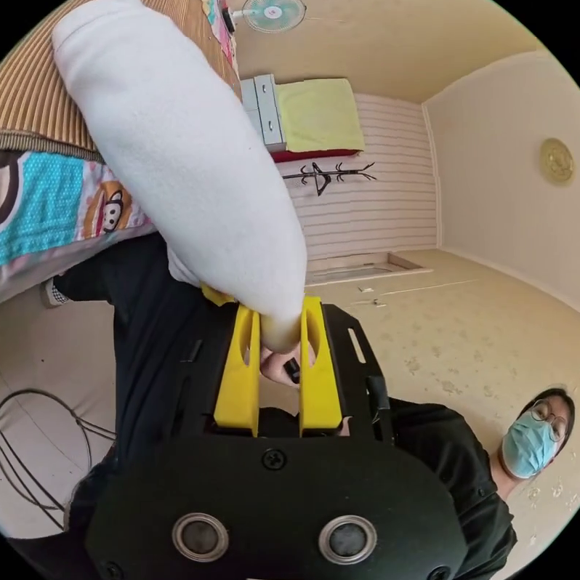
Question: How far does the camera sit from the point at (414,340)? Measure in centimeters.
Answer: 105.8

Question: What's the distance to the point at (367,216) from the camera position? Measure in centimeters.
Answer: 310.2

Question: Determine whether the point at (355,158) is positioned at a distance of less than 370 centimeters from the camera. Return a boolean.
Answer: True

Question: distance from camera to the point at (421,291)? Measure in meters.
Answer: 1.712

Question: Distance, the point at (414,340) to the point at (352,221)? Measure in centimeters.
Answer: 249.8

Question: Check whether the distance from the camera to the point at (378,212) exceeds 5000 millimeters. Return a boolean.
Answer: False

